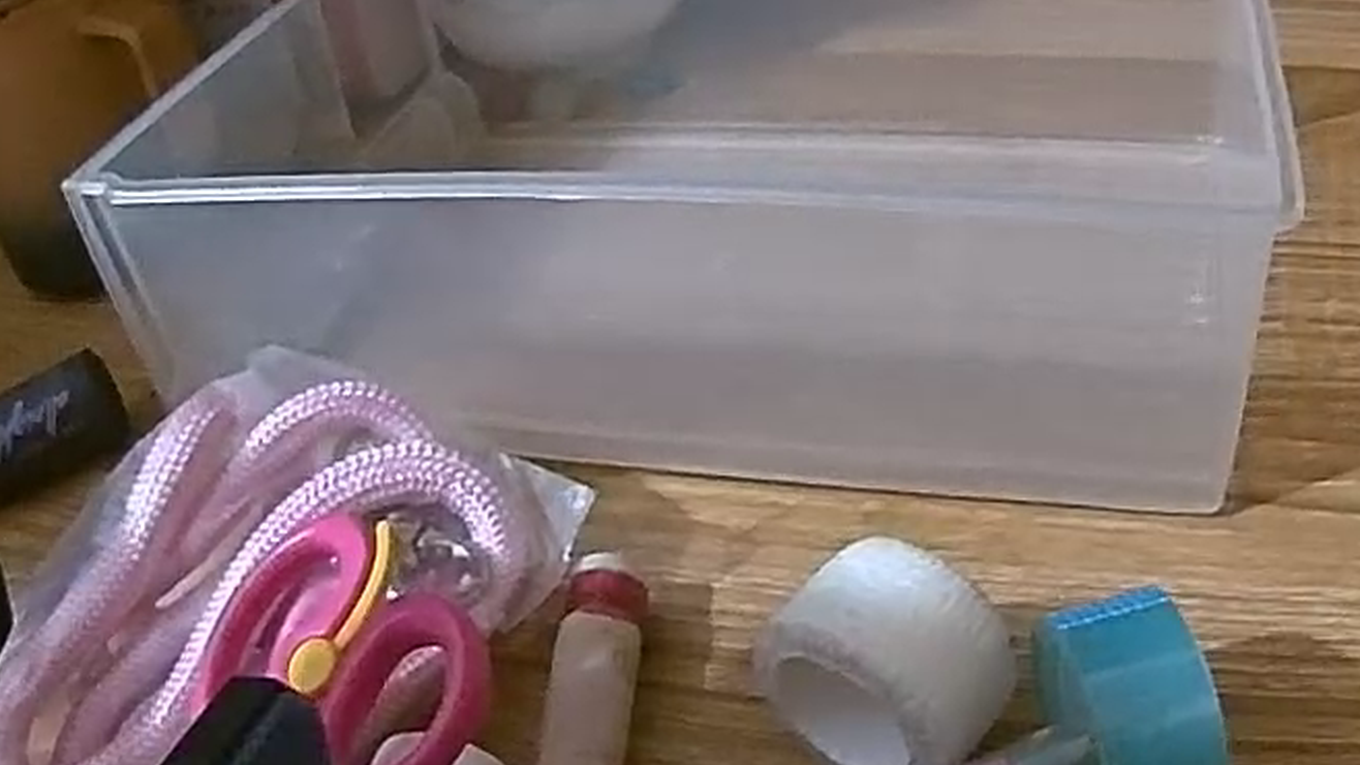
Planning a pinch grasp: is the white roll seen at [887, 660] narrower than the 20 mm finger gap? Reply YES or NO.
NO
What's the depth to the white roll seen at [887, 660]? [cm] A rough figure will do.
It's about 18 cm away.
